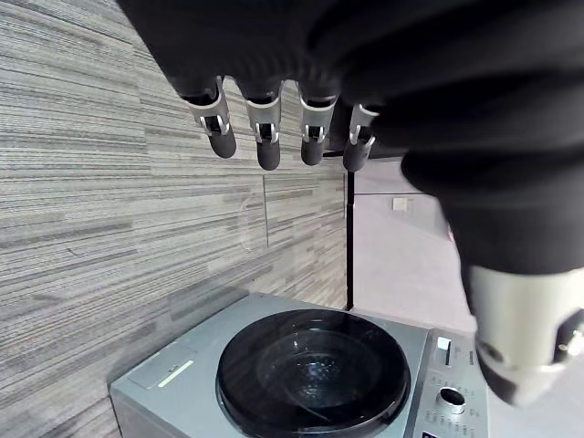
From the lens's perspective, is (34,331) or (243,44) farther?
(34,331)

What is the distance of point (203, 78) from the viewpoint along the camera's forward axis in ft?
0.308

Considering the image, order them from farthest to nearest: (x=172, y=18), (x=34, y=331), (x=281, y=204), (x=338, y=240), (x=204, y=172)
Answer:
(x=338, y=240) > (x=281, y=204) > (x=204, y=172) > (x=34, y=331) > (x=172, y=18)

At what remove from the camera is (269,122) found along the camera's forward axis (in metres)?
0.147

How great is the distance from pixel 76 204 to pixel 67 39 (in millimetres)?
329

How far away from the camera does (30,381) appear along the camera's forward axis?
0.521 meters

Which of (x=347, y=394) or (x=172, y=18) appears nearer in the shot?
(x=172, y=18)

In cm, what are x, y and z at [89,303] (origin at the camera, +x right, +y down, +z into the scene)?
(-45.9, 16.6, 60.1)

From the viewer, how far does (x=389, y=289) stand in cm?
185.7

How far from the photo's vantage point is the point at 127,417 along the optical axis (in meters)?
0.566

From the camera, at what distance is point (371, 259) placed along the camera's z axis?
6.203 feet

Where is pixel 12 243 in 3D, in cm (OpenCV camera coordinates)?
(-52.1, 2.7, 49.1)

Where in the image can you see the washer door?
(310, 369)

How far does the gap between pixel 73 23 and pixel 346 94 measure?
30.06 inches

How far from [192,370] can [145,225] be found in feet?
1.218

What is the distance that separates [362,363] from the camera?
632 mm

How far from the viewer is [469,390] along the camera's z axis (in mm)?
520

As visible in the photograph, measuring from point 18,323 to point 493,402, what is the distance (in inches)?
35.19
